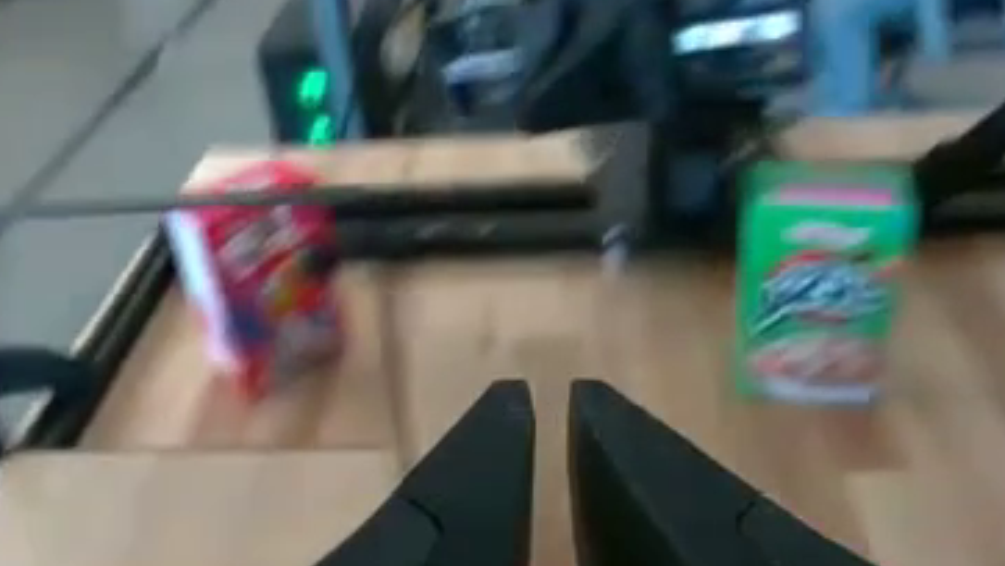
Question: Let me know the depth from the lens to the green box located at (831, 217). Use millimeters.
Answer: Roughly 420 millimeters from the viewpoint.

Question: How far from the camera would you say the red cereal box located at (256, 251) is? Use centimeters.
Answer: Its depth is about 49 centimeters.

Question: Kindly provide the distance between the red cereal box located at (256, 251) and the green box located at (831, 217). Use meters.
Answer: That's roughly 0.29 meters.

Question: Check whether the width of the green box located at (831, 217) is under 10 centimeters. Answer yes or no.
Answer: yes

